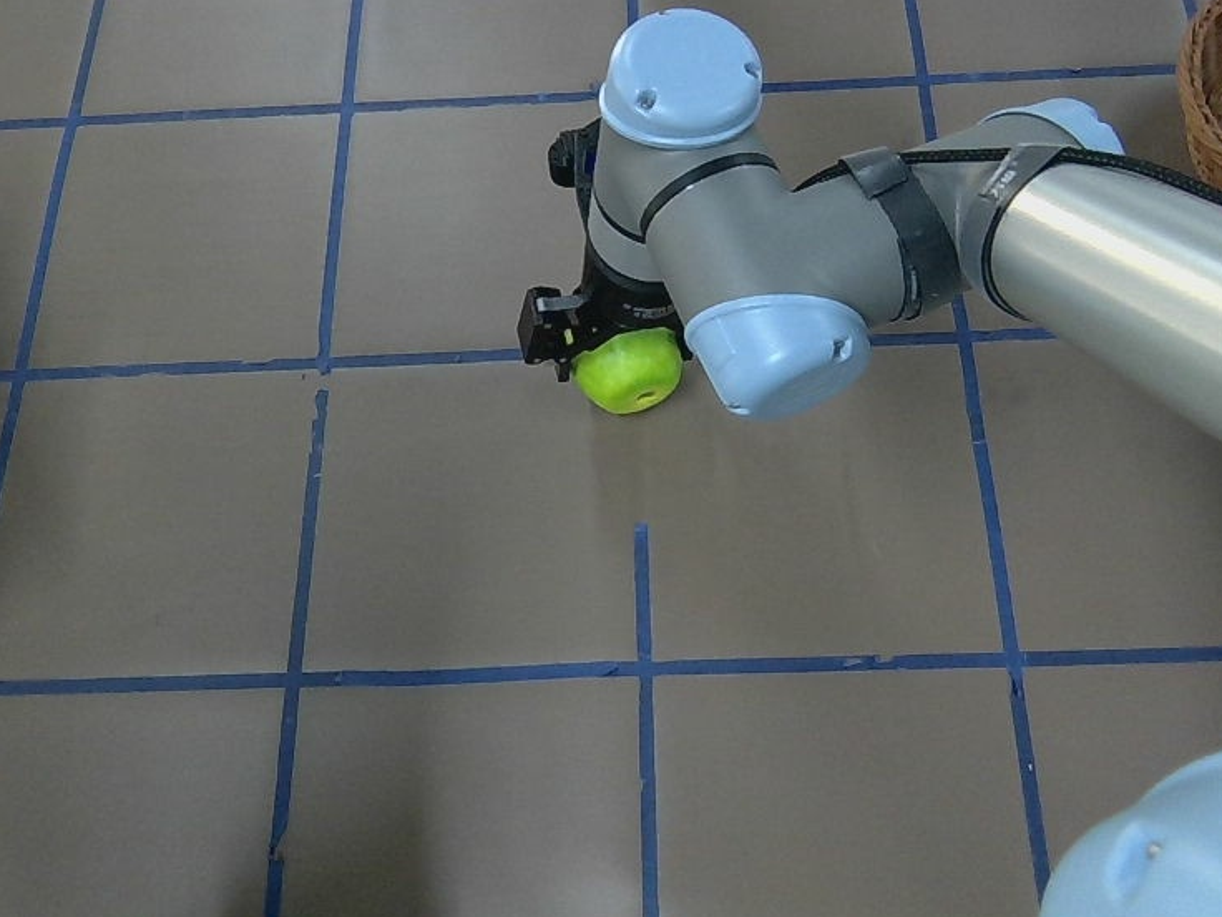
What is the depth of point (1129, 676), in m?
0.768
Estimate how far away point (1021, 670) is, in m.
0.773
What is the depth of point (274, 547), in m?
0.836
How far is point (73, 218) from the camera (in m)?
0.958
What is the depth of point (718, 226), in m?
0.535
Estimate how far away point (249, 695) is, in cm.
79.7
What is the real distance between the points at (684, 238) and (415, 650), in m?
0.400
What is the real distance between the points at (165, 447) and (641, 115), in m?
0.514
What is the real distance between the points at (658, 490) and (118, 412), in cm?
41.9
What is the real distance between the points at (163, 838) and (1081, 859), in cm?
68.7
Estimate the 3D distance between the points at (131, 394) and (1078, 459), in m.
0.710
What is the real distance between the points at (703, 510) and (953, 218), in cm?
35.8
